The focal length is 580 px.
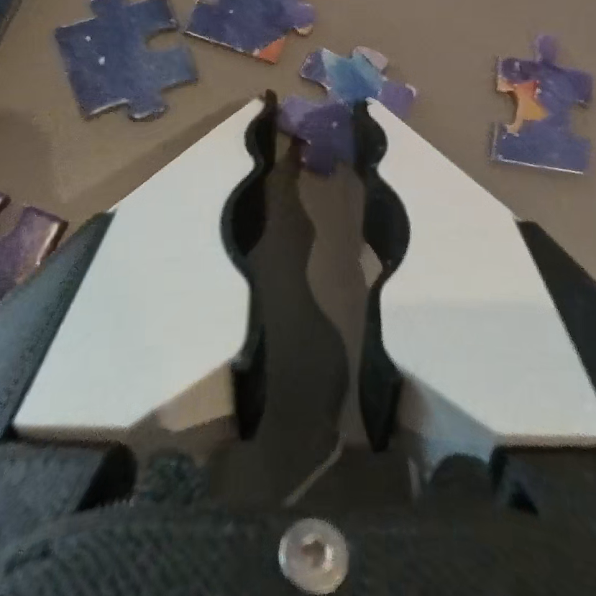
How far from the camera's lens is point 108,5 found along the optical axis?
14.6cm

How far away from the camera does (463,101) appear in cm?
15.0

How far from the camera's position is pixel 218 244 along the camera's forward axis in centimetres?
8.9

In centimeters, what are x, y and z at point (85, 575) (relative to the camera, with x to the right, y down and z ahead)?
(-1.8, 2.2, 5.7)

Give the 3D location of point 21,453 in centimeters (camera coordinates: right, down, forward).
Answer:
(-2.9, 1.5, 6.9)

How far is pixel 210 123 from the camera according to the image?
147mm

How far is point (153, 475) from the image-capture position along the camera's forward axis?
0.066m

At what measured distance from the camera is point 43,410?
7.2 centimetres

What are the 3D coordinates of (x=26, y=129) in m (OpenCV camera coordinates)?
(-0.070, -0.045, 0.145)

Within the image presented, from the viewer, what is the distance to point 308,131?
148 mm

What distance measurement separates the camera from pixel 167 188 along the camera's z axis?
0.099 metres

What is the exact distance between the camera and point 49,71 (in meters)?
0.145
